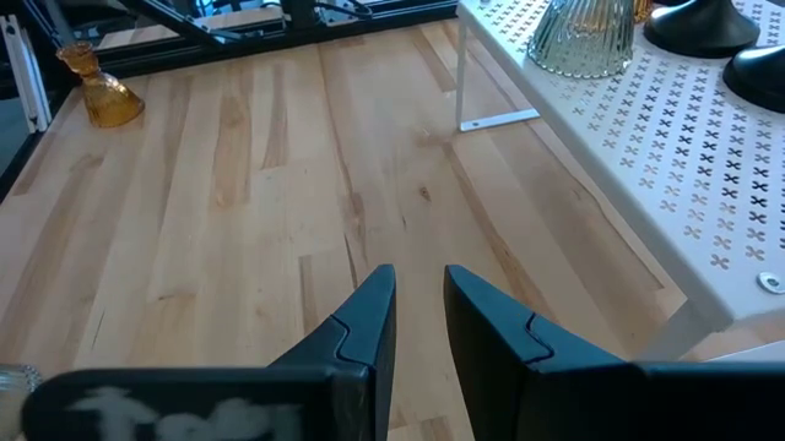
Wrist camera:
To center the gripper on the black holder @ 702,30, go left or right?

right

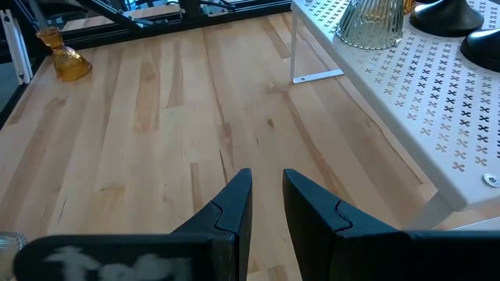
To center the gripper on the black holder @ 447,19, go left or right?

right

